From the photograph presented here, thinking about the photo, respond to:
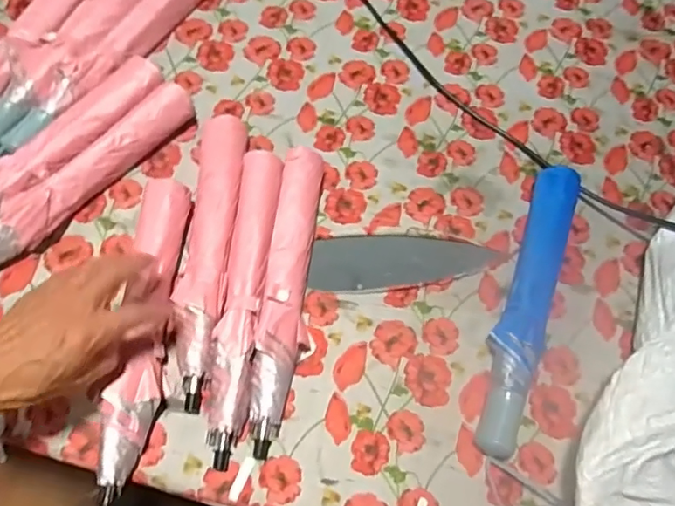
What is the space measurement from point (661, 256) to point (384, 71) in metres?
0.415

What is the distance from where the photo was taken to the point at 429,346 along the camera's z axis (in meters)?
0.565

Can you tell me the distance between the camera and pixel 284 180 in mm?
594

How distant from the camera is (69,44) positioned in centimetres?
66.2

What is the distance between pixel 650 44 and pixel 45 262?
2.889 feet

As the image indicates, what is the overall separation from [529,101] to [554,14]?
18.8 centimetres

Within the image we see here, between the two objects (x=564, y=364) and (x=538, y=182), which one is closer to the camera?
(x=564, y=364)

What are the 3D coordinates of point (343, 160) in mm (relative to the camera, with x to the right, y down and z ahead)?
(8, -117, 657)

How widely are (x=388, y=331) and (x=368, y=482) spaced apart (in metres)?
0.151

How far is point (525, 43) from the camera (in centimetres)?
77.0

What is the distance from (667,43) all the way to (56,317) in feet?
2.932

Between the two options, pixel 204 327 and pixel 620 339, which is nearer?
pixel 204 327

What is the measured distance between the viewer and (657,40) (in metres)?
0.792

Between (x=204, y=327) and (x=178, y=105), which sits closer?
(x=204, y=327)

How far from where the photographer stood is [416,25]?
0.765 meters

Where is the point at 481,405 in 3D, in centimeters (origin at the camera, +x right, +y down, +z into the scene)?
(14.8, 15.6, 53.8)

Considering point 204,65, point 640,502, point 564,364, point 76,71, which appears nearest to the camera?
point 640,502

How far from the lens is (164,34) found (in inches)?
28.17

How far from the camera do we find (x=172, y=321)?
543mm

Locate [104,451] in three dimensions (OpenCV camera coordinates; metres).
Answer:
(-0.208, 0.177, 0.467)

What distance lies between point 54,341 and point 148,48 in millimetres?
446

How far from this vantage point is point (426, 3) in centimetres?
78.6

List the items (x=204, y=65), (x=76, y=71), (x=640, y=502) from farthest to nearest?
(x=204, y=65), (x=76, y=71), (x=640, y=502)
